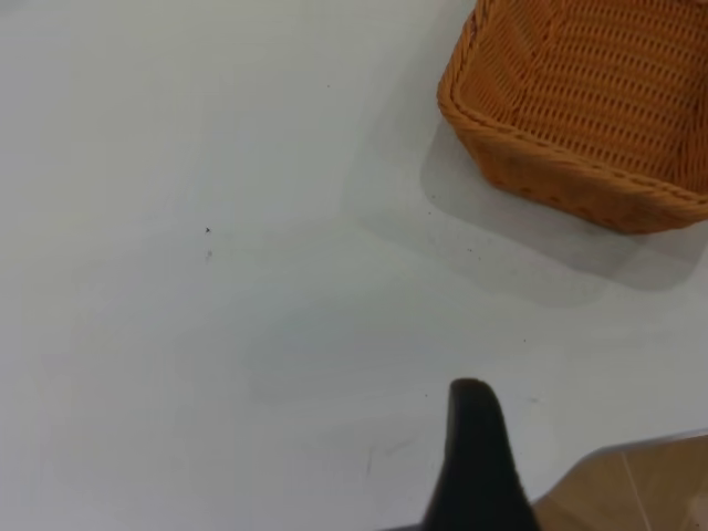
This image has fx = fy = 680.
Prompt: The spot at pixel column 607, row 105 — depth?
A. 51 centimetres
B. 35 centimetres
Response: A. 51 centimetres

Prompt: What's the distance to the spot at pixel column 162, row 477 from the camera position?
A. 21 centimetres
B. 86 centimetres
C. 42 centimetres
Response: C. 42 centimetres

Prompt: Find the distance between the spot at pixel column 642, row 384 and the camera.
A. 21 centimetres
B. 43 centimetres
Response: B. 43 centimetres

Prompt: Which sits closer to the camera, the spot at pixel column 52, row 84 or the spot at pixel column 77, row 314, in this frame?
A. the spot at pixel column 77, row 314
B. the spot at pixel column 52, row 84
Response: A. the spot at pixel column 77, row 314

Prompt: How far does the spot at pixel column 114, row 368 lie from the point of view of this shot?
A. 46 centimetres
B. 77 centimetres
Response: A. 46 centimetres

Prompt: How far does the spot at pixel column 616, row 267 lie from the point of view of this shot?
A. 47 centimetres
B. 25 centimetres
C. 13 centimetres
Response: A. 47 centimetres

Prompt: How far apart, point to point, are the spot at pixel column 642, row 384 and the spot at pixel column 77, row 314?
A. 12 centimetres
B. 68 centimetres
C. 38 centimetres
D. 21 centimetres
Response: C. 38 centimetres

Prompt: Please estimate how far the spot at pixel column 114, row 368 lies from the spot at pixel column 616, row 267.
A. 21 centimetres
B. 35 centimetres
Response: B. 35 centimetres

